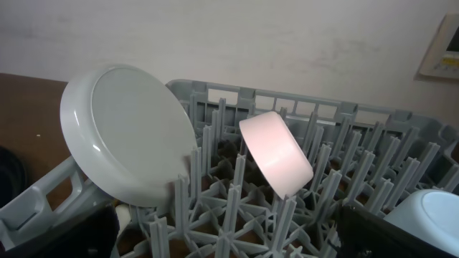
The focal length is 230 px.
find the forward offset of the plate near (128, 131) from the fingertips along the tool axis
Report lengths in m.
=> 0.144 metres.
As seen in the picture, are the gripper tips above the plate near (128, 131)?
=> No.
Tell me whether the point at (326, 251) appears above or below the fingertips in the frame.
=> Below.
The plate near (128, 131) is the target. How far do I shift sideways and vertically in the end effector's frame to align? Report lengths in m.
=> Left 0.103 metres and down 0.031 metres.
